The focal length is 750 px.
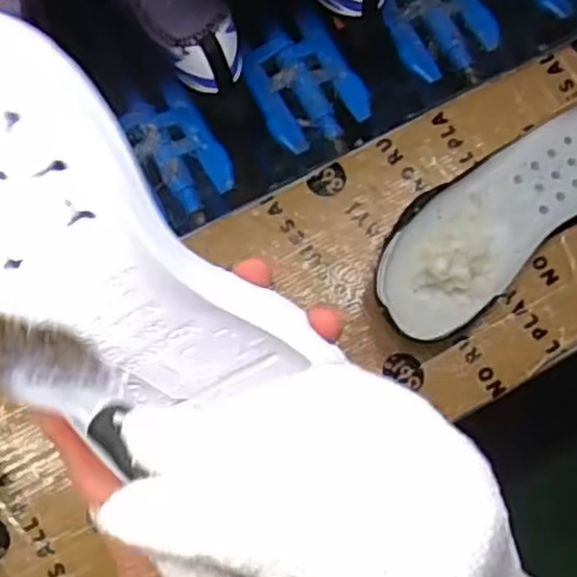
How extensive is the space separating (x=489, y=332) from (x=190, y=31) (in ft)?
1.088

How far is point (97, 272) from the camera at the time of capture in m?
0.257

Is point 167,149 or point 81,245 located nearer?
point 81,245

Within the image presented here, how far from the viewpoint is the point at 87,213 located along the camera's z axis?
0.247 meters

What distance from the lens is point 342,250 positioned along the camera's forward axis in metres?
0.608

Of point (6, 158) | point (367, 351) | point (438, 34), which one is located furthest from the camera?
point (438, 34)

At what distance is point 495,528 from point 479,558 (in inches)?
0.41

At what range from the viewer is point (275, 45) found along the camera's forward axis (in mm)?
664

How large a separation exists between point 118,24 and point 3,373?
1.545 feet

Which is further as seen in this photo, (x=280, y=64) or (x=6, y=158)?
(x=280, y=64)

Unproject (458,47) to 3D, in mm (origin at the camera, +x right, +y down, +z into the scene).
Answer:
(149, -211, 658)

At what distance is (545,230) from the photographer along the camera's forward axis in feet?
1.937

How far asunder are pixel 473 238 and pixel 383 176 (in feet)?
0.296

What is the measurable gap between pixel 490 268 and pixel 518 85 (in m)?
0.163

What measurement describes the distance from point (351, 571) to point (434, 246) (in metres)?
0.434

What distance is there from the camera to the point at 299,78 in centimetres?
65.6

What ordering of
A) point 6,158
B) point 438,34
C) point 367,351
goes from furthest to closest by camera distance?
point 438,34
point 367,351
point 6,158

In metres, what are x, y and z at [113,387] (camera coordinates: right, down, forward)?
(-0.060, 0.034, 0.257)

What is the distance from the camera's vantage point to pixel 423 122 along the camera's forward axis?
0.625 meters

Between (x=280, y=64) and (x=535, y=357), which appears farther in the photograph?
(x=280, y=64)

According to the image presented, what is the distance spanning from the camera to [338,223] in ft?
2.009

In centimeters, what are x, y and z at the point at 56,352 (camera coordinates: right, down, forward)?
(-8.0, 2.2, 25.8)

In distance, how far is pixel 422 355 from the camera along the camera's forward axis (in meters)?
0.603
